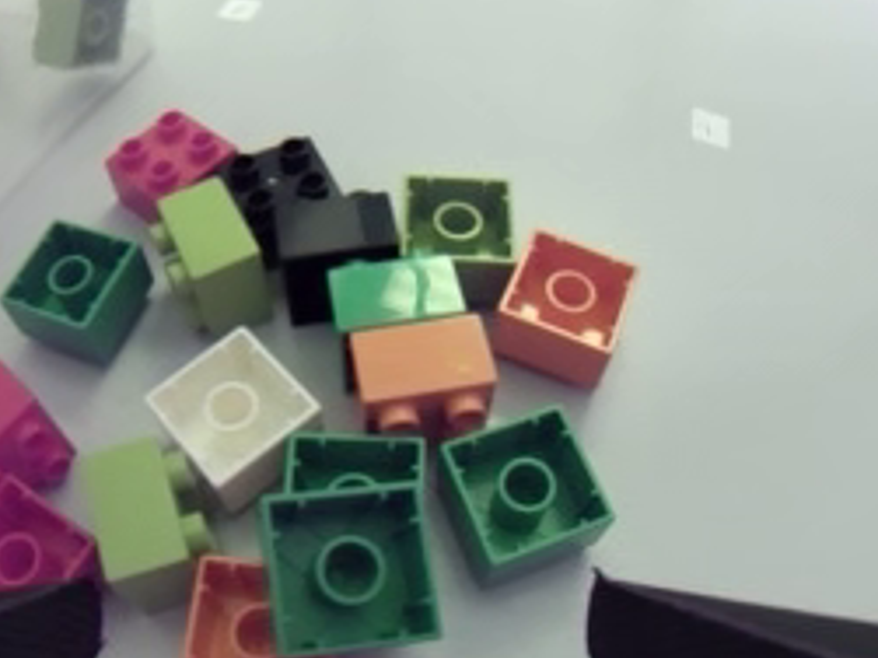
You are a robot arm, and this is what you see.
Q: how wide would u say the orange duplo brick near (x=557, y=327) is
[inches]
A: Probably around 1.3 in.
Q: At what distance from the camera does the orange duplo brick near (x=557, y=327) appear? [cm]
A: Approximately 19.5 cm.
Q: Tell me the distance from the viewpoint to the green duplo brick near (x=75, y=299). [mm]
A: 215 mm or so.
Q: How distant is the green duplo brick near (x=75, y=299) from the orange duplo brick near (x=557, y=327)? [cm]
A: Just about 13.2 cm.
